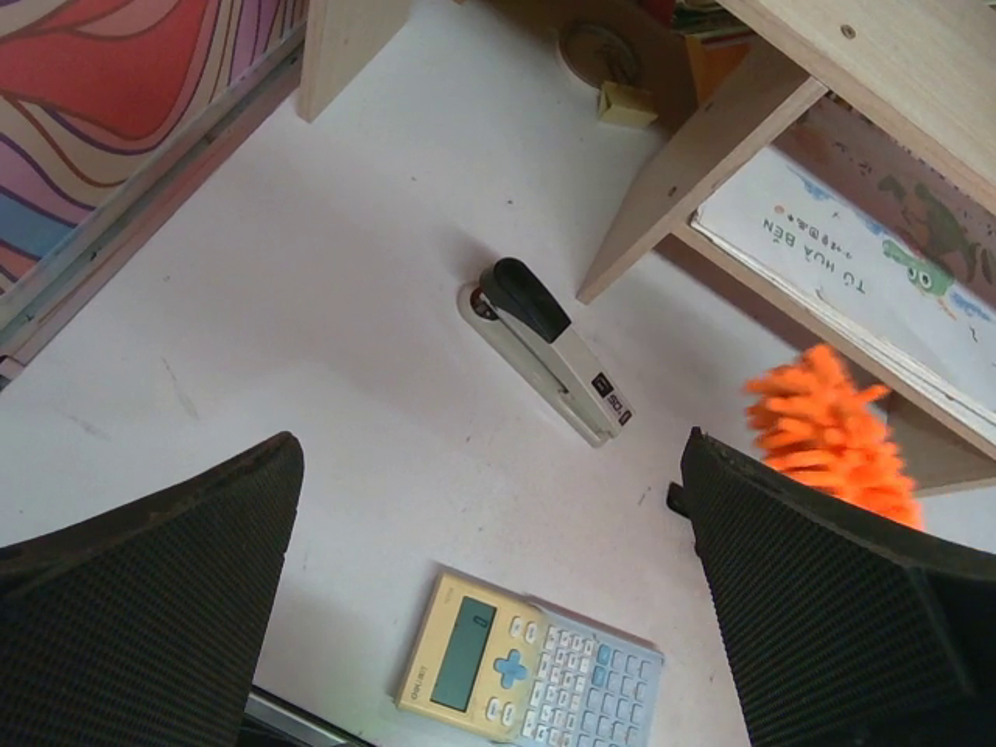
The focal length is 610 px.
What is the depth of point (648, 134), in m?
0.581
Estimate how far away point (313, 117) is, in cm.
45.5
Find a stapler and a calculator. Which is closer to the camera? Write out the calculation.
Stapler: pixel (509, 307), depth ≈ 40.8 cm
Calculator: pixel (520, 673), depth ≈ 36.2 cm
Compare the depths: 36.2 < 40.8
Closer: calculator
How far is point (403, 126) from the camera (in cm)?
48.5
